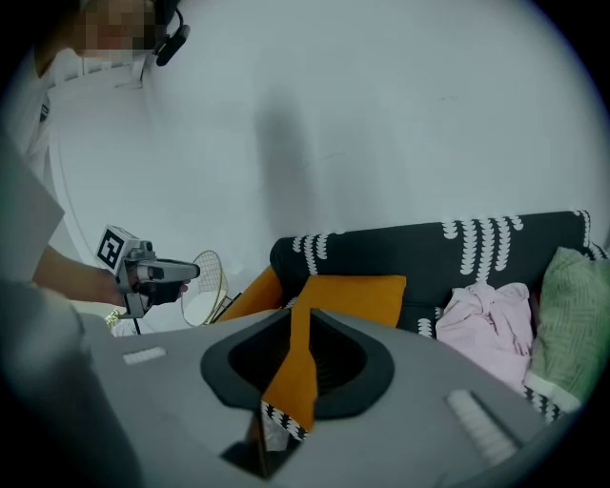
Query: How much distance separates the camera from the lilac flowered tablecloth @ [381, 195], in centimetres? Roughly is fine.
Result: I can't tell, because I don't see any lilac flowered tablecloth.
